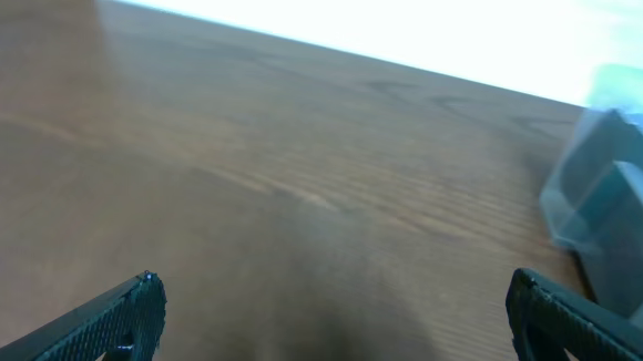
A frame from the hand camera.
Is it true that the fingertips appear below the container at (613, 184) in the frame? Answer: Yes.
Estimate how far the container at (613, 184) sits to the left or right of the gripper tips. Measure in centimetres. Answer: About 20.1cm to the right.
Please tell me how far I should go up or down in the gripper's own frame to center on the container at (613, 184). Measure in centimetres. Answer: Go 5.2cm down.
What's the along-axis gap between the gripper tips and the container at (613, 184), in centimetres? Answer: It's 14.8cm.
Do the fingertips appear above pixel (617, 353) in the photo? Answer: Yes.
